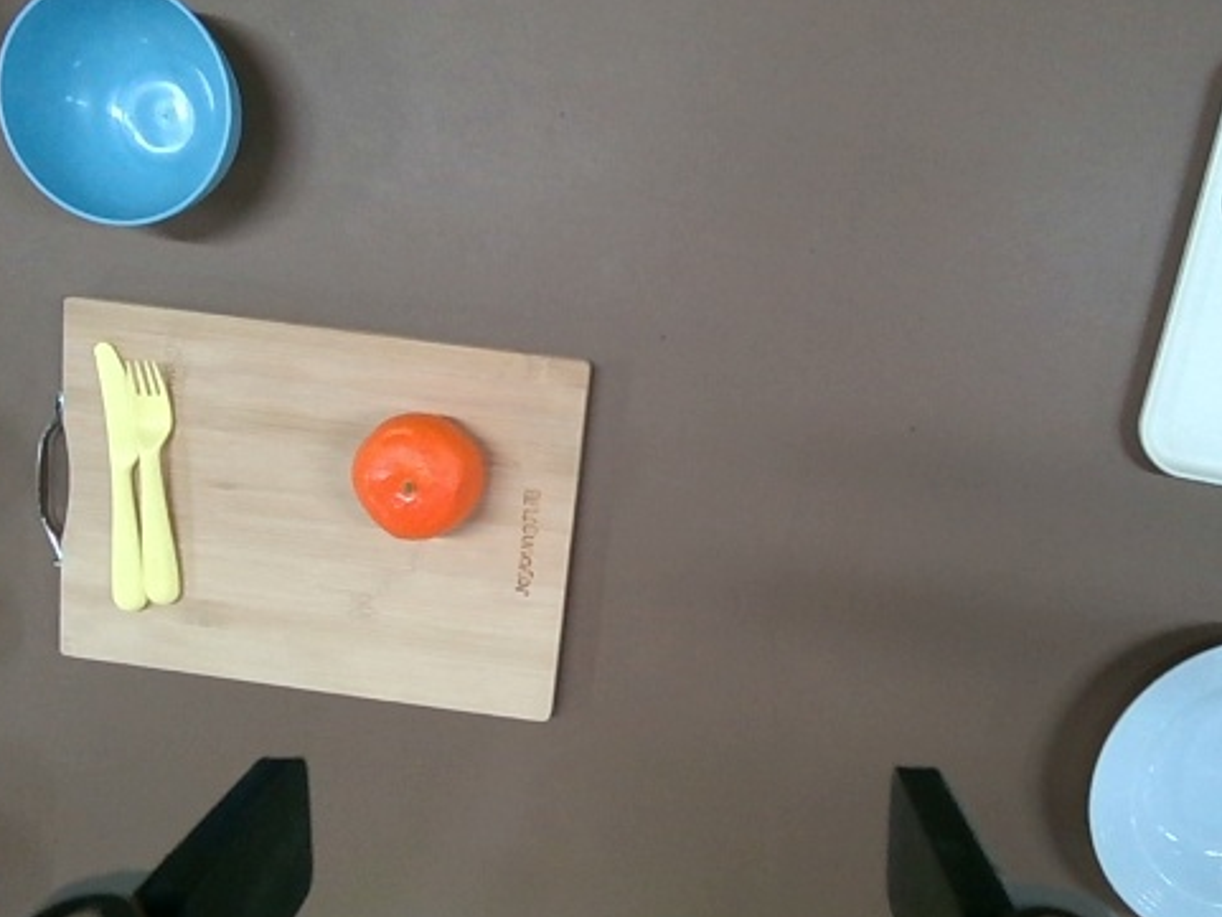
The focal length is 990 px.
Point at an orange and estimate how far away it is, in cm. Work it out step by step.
Location: (420, 463)
Edge pixels: (375, 429), (465, 519)
Span in the image = √((465 - 375)² + (519 - 429)²) = 127 px
Actual span ≈ 7.3 cm
Distance from the camera = focal length × actual span / span in the image = 990 × 7.3 / 127 = 56.9 cm
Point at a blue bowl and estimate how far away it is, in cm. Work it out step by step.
Location: (115, 92)
Edge pixels: (11, 151), (218, 48)
Span in the image = √((218 - 11)² + (151 - 48)²) = 231 px
Actual span ≈ 13.1 cm
Distance from the camera = focal length × actual span / span in the image = 990 × 13.1 / 231 = 56.1 cm
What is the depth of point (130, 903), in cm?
11.0
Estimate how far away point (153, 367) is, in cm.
61.0
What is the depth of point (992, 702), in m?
0.650
